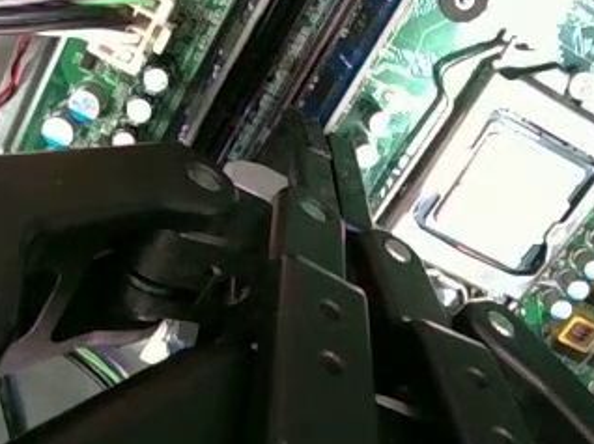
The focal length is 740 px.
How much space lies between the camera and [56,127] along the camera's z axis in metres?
0.180

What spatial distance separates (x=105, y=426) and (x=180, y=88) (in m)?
0.116

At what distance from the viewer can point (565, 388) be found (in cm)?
11.6

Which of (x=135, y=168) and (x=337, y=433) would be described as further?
(x=135, y=168)

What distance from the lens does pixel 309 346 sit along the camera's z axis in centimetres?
8.7

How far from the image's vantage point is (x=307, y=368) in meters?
0.083

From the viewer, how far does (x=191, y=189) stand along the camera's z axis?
0.112 m

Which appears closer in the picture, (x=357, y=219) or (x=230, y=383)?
(x=230, y=383)

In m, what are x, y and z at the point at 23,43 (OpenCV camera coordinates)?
(-0.067, -0.044, 0.178)

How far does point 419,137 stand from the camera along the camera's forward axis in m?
0.194

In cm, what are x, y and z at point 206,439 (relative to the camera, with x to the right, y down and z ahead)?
(-0.9, 2.3, 7.7)

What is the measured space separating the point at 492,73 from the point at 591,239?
0.187 feet

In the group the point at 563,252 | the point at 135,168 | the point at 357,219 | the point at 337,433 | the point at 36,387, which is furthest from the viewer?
the point at 36,387

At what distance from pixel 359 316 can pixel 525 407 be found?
1.33 inches

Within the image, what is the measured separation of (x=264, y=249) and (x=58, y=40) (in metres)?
0.100

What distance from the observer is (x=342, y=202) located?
0.468 feet

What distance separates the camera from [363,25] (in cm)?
17.9

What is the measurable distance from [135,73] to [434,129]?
0.078 meters

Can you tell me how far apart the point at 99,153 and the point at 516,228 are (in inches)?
5.12

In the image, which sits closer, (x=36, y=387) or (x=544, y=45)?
(x=544, y=45)

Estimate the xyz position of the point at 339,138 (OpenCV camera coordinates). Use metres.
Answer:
(0.009, -0.018, 0.165)

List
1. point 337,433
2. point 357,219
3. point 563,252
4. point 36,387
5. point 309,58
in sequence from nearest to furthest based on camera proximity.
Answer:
point 337,433, point 357,219, point 309,58, point 563,252, point 36,387

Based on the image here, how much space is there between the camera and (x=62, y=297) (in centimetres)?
10.4
